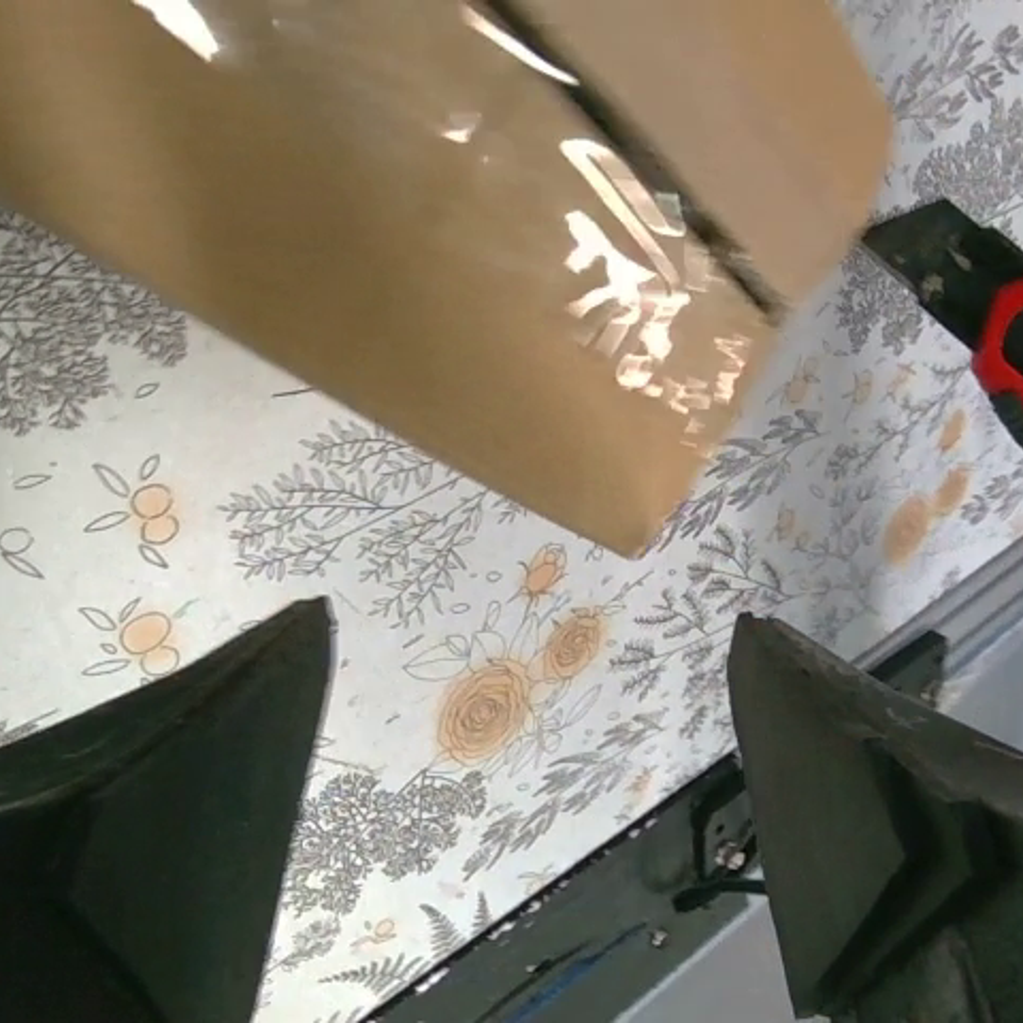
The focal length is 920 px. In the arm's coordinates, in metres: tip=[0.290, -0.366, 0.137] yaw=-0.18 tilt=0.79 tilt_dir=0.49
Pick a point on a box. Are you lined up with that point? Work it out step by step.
Box: at (501, 207)
Spot straight below the gripper: (242, 439)
Offset right in the picture ~ 0.002 m
Offset up in the picture ~ 0.064 m
Picture right, in the arm's axes = (cos(yaw), sin(yaw)) = (cos(-0.18), sin(-0.18)) = (0.984, -0.179)
Picture up, in the arm's axes = (-sin(yaw), cos(yaw)) = (0.179, 0.984)
Move = offset right * picture right + offset up * picture up = 0.002 * (0.984, -0.179) + 0.064 * (0.179, 0.984) = (0.013, 0.063) m
New position = tip + move = (0.290, -0.366) + (0.013, 0.063) = (0.303, -0.303) m
Distance to move = sqrt(0.013**2 + 0.063**2) = 0.064 m
Lined up (within 0.02 m)? 0.064 >= 0.02, so no
